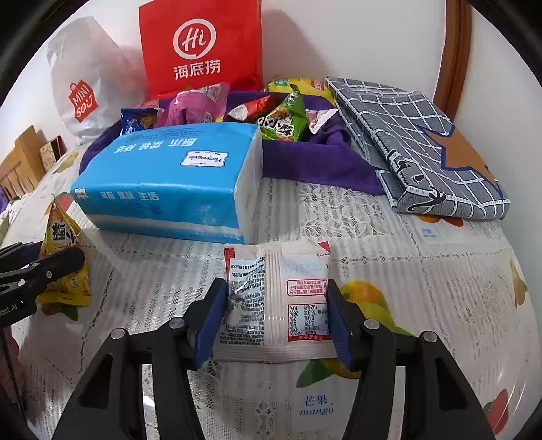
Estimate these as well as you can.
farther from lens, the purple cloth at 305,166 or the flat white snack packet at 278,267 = The purple cloth.
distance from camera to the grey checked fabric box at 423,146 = 23.5 cm.
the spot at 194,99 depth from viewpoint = 19.4 cm.
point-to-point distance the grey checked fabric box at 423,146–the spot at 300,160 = 21.7 cm.
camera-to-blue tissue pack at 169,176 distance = 10.6 cm.
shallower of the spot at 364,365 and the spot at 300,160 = The spot at 364,365.
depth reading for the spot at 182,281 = 12.6 cm.
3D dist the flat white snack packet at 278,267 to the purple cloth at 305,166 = 10.8 cm.
